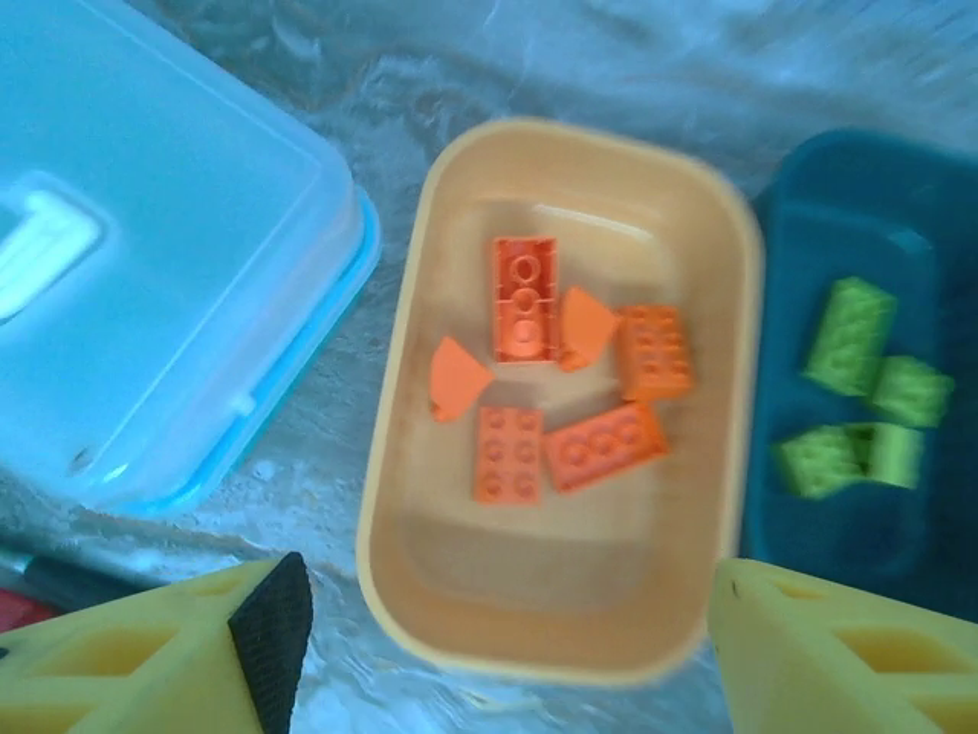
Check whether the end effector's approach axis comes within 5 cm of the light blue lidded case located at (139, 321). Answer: no
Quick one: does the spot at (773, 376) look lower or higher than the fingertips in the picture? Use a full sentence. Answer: In the picture, the spot at (773, 376) appears higher than the fingertips.
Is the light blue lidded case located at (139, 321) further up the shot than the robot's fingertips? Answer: Yes.
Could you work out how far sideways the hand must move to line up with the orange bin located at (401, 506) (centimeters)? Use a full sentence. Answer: The TCP must translate sideways to align with the orange bin located at (401, 506), by 5.2 cm to the left.
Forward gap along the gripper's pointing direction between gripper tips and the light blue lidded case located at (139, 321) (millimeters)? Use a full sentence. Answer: In the gripper's forward direction, the gap from the tips to the light blue lidded case located at (139, 321) measures 102 mm.
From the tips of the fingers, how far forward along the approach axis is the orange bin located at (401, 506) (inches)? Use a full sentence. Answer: Looking down the gripper's axis, the fingertips are behind the orange bin located at (401, 506) by 6.9 in.
